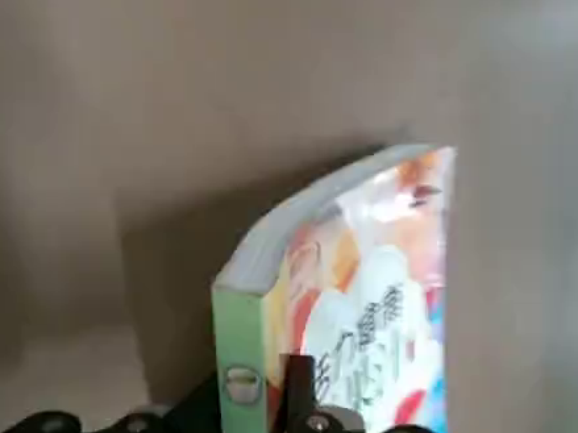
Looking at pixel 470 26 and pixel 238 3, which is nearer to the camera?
pixel 238 3

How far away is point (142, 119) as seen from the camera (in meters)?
0.168

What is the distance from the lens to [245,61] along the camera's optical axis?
19.2cm

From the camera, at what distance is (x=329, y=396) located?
193mm

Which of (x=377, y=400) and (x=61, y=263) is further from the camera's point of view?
(x=377, y=400)

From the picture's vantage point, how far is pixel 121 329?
0.171 m

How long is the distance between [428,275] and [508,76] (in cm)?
16.3

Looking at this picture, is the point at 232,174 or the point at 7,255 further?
the point at 232,174

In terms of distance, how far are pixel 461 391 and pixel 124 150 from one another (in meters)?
0.273

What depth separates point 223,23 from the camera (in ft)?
0.603

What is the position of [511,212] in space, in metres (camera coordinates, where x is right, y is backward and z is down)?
(0.154, -0.351, -0.003)

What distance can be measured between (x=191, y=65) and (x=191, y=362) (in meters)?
0.108

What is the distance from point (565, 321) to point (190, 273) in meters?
0.386

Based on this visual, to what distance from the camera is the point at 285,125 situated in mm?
209

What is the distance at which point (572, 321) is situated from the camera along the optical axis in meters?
0.457

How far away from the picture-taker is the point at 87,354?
0.539ft

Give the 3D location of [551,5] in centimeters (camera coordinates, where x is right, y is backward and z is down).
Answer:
(18.5, -35.6, -14.9)

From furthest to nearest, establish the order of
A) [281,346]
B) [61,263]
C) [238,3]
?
[238,3], [61,263], [281,346]

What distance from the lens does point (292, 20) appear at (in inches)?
8.06

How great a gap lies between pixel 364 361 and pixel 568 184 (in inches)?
11.57

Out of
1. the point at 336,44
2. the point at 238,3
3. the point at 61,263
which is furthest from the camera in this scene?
the point at 336,44

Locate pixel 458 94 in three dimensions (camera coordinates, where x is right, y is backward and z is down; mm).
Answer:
(97, -290, -70)

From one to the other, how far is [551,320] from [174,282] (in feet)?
1.174
